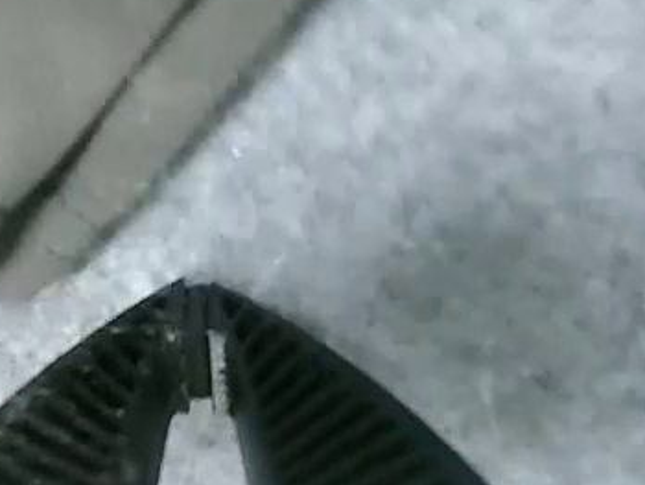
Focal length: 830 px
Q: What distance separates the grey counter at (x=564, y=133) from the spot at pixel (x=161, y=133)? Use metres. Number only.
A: 0.050
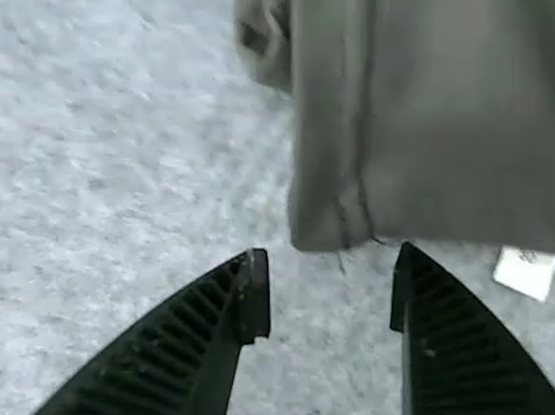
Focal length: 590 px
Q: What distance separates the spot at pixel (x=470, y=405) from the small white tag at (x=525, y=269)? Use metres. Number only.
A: 0.092
